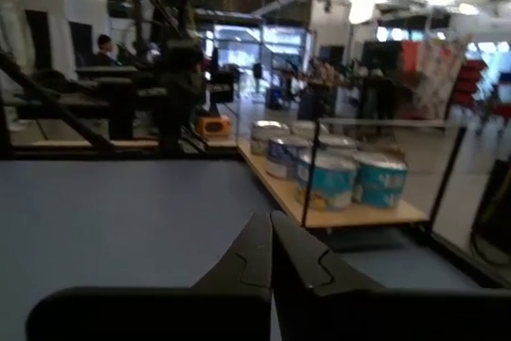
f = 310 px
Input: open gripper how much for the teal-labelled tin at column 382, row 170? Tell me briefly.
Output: 6.6 cm
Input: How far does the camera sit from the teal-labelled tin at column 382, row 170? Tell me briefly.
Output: Roughly 43.2 cm from the viewpoint.
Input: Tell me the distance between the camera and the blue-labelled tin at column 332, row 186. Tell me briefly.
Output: Approximately 41.8 cm.
